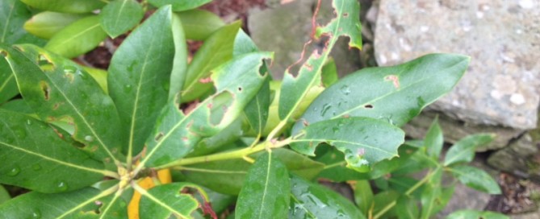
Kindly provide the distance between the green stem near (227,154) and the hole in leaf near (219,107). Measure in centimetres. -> 3.5 cm.
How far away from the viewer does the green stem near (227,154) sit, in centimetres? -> 49.0 cm.
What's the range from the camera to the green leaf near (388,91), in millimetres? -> 498 mm.
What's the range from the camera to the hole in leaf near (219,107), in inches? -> 18.6 in.
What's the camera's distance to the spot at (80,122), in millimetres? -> 468 mm.
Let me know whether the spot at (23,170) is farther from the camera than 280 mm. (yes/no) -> Yes.
